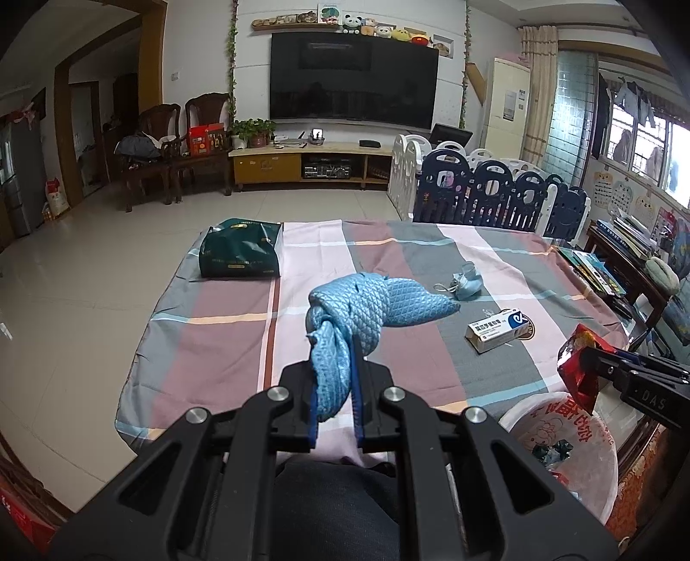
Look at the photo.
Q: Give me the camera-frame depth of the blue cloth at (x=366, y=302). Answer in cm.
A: ~13.8 cm
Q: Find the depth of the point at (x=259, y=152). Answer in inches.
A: ~82.0 in
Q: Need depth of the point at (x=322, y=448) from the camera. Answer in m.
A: ~0.225 m
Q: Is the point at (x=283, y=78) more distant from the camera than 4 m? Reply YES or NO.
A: NO
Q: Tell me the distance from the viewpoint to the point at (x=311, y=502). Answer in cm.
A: ~15.3 cm
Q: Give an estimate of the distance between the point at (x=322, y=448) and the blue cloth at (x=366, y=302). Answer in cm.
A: ~18.2 cm
